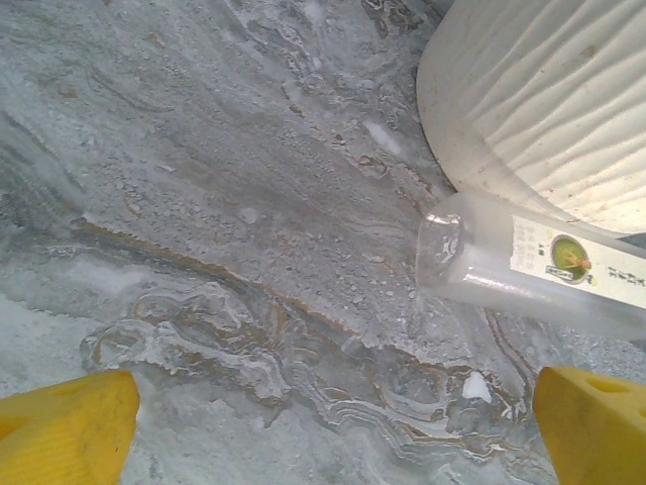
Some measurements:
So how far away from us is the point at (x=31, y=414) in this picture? 7.0 centimeters.
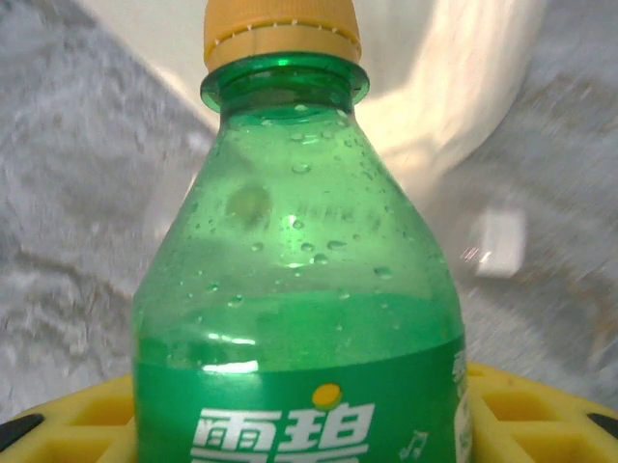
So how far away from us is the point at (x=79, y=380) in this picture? 26.4 centimeters.
